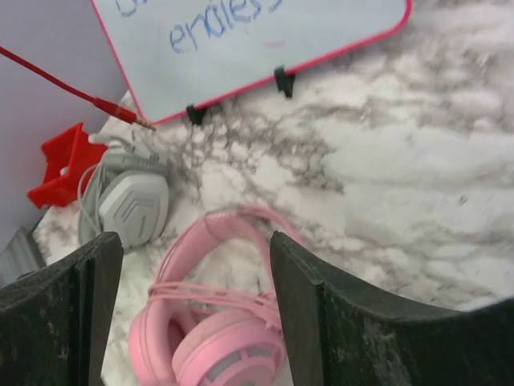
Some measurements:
the depth move for the pink headphones at [225, 350] to reach the whiteboard at [201, 48], relative to the camera, is farther
Compared with the pink headphones at [225, 350], the jaws are further to the left in the image.
Along the image's vertical axis, the pink headphones at [225, 350] is displaced from the whiteboard at [201, 48] in this direction: down.
